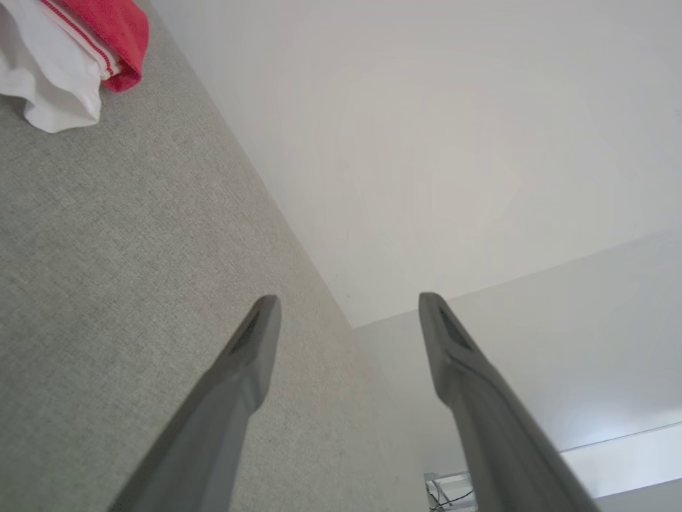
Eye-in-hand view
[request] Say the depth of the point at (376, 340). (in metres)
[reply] I'd estimate 0.96 metres.
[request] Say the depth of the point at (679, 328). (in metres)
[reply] I'd estimate 0.82 metres.
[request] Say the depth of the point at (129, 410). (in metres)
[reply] I'd estimate 0.17 metres.
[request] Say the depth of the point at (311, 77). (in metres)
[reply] I'd estimate 0.55 metres.
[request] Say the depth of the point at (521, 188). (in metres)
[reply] I'd estimate 0.64 metres.
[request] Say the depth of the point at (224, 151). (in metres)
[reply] I'd estimate 0.35 metres.
